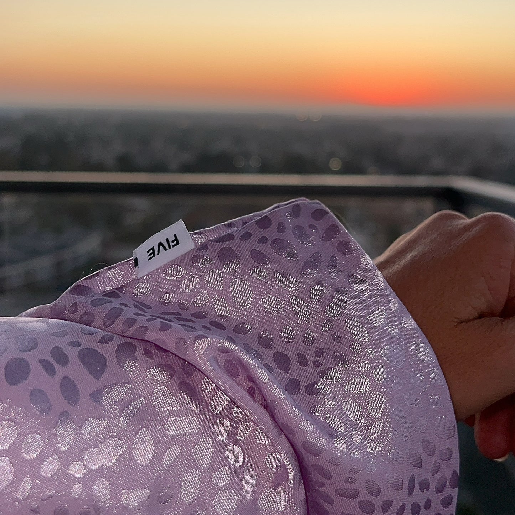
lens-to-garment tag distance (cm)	29.5
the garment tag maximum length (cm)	2.3
